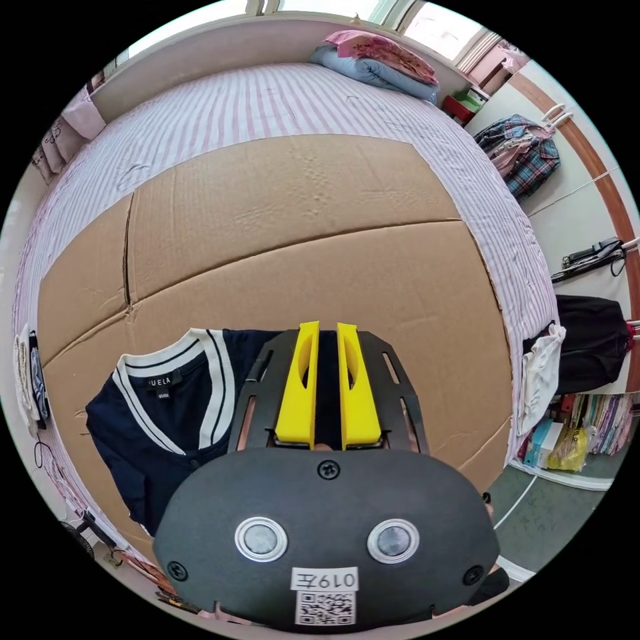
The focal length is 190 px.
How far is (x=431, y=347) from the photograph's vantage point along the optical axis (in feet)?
1.02

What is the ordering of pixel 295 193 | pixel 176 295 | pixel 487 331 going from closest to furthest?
pixel 176 295 < pixel 295 193 < pixel 487 331

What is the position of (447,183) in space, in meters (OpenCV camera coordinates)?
(0.409, -0.463, 0.426)

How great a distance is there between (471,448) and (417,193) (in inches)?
25.11

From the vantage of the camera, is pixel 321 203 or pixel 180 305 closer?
pixel 180 305

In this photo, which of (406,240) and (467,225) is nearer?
(406,240)

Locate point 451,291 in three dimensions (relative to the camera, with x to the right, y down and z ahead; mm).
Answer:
(265, -69, 333)

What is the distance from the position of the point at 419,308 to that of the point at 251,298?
0.939ft

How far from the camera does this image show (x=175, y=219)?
25.0 cm

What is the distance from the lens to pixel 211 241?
0.26 meters

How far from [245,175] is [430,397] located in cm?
55.3

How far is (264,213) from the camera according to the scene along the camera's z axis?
28.0 centimetres

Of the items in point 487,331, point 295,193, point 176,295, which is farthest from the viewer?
point 487,331

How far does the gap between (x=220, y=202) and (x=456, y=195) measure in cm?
66.5

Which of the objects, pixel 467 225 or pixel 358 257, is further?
pixel 467 225

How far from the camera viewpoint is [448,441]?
0.30 metres

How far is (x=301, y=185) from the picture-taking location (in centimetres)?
29.7

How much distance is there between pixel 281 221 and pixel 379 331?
0.804 ft

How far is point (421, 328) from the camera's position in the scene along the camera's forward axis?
1.021ft

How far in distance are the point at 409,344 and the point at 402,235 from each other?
8.25 inches

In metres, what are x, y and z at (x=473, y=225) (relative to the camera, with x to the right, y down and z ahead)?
(0.464, -0.303, 0.416)

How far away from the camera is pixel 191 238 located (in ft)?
0.84

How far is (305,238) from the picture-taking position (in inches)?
11.44
